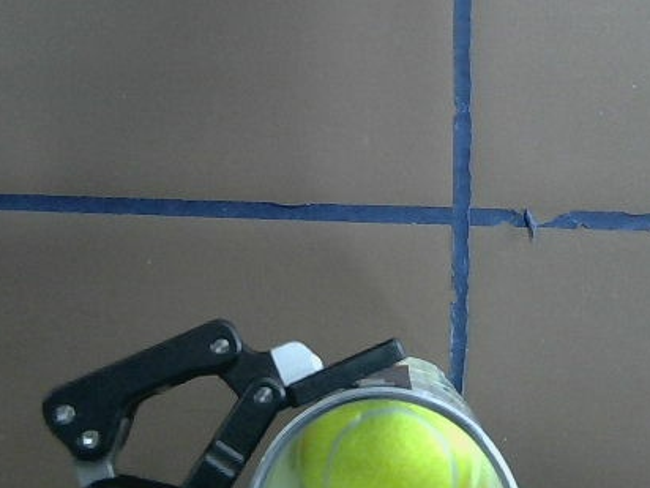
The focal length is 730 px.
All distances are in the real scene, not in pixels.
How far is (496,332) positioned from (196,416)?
172mm

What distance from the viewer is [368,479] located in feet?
0.748

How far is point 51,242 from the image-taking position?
0.427m

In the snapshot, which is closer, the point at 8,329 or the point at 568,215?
the point at 568,215

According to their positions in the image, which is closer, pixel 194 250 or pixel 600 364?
pixel 600 364

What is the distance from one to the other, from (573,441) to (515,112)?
0.585 ft

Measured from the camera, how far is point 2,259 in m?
0.430

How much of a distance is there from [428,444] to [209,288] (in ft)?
0.704

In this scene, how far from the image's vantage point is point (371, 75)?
1.349 feet

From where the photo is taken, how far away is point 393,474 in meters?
0.227

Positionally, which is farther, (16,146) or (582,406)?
(16,146)

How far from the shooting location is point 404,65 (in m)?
0.409

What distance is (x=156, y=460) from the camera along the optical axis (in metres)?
0.415

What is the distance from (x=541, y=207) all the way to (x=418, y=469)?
21.2 centimetres

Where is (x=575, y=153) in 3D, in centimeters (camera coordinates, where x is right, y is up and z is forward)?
(13.7, 4.9, 39.8)

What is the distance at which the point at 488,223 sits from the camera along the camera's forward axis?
0.401m

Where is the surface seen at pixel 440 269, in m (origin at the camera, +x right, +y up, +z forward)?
(0.064, -0.014, 0.403)

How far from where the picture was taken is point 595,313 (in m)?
0.393

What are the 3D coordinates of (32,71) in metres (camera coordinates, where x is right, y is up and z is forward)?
(-0.177, 0.104, 0.433)

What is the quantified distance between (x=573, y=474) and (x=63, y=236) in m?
0.311

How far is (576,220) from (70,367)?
0.296 m
